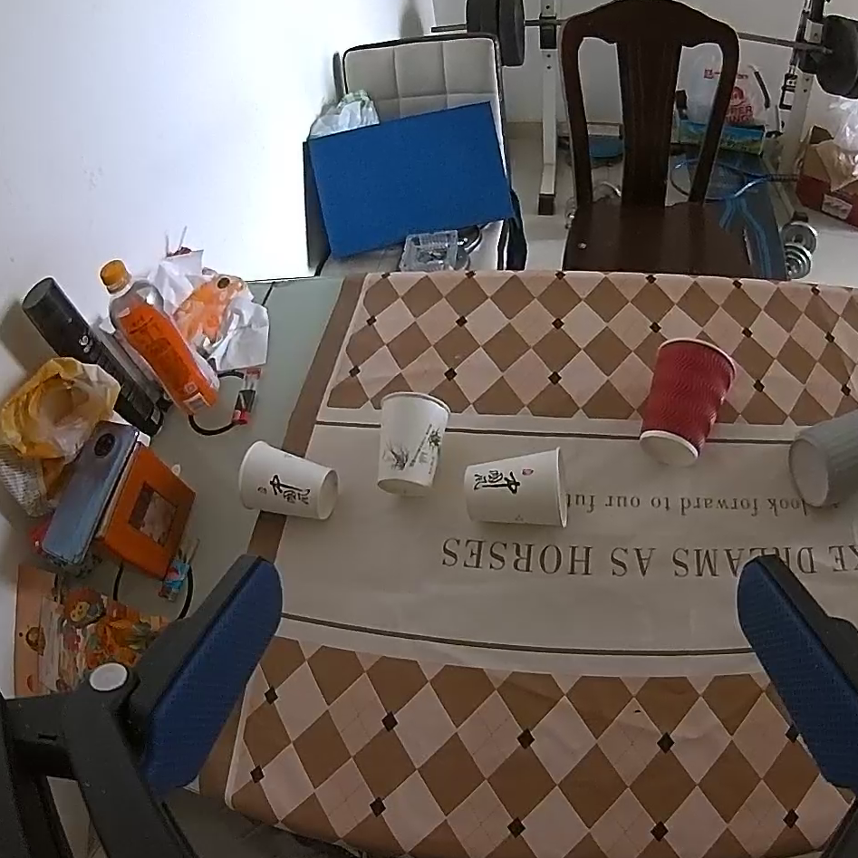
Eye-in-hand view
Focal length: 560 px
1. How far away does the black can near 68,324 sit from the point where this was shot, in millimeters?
~470 mm.
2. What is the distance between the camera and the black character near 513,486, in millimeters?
~496 mm.
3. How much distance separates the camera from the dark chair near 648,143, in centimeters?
~122.2 cm.
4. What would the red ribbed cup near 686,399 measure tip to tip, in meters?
~0.135 m.
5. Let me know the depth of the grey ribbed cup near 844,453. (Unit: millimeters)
~463 mm.
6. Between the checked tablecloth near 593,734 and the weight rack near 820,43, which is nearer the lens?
The checked tablecloth.
